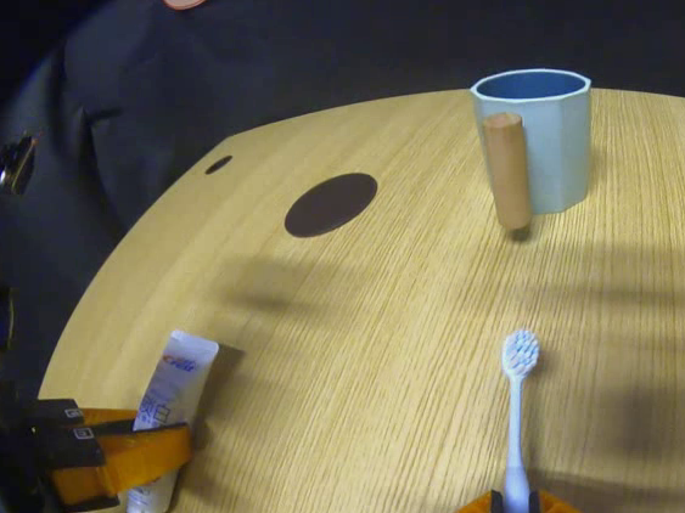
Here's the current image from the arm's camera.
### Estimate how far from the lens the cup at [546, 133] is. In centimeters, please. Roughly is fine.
Maybe 18 centimeters.

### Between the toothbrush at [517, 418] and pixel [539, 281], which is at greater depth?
My answer is pixel [539, 281].

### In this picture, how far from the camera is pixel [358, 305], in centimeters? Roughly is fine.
Approximately 23 centimeters.

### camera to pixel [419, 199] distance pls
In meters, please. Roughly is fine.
0.28 meters.

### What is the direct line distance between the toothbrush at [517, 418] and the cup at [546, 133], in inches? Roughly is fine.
Approximately 7 inches.

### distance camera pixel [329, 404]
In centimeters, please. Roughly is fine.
It's about 19 centimeters away.

